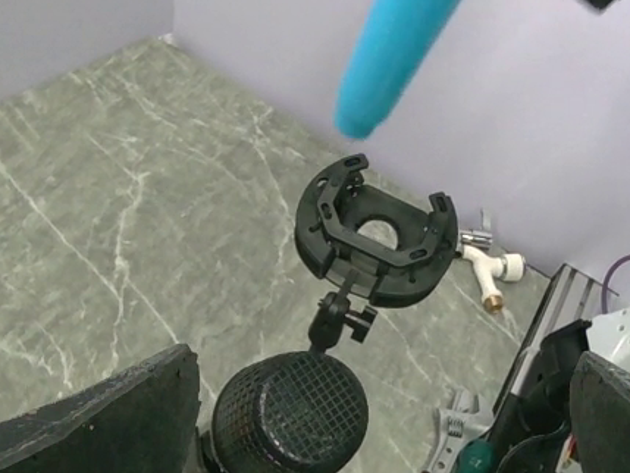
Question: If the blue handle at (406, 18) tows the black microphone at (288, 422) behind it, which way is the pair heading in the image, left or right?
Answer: right

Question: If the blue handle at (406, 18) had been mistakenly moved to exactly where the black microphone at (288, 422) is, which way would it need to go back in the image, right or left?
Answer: right

